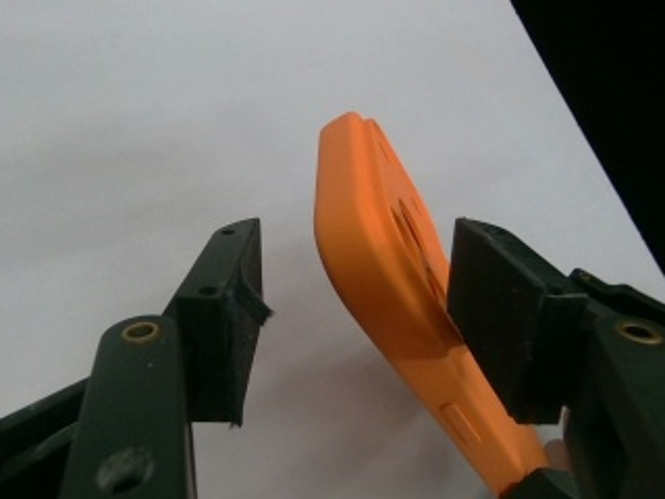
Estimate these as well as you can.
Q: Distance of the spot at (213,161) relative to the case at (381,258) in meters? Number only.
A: 0.130
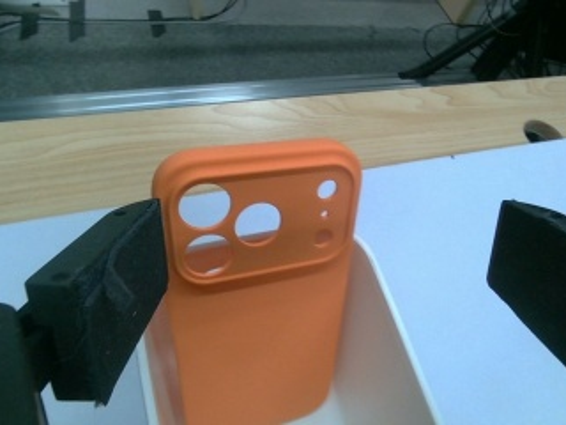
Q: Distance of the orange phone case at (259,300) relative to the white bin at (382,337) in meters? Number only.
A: 0.055
